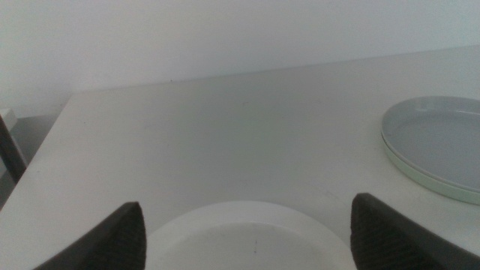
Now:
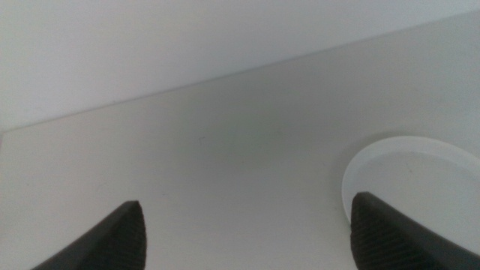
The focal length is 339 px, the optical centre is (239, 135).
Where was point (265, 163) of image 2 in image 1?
[302, 117]
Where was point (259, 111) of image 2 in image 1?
[298, 88]
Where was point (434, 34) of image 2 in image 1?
[467, 49]
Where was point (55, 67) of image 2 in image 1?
[128, 35]
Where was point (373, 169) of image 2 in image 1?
[411, 123]
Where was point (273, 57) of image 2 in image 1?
[313, 54]
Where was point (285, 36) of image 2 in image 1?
[325, 33]
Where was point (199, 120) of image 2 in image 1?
[243, 92]
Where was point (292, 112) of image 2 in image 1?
[330, 89]
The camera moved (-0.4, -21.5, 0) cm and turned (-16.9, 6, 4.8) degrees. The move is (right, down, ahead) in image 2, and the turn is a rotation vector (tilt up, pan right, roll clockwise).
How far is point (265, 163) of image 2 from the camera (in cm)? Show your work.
Same point in image 1: (302, 117)
Lens distortion: small
Without the rotation = (302, 117) rotated by (16.9, -6, -4.8) degrees = (262, 9)
Disparity in y = 9 - 163 = -154 px
Pixels from centre = 9 - 135 = -126 px
Depth = (focal length * move down - pixels from centre * move ahead) / disparity = (339 * (-21.5) - (-126) * 0) / (-154) = (-7288.5 - 0) / (-154) = -7288.5 / (-154) = 47.3 cm
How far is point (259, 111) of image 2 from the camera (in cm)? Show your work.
Same point in image 1: (298, 88)
Lens distortion: small
Without the rotation = (298, 88) rotated by (16.9, -6, -4.8) degrees = (257, -24)
Disparity in y = -24 - 111 = -135 px
Pixels from centre = -24 - 135 = -159 px
Depth = (focal length * move down - pixels from centre * move ahead) / disparity = (339 * (-21.5) - (-159) * 0) / (-135) = (-7288.5 - 0) / (-135) = -7288.5 / (-135) = 54.0 cm
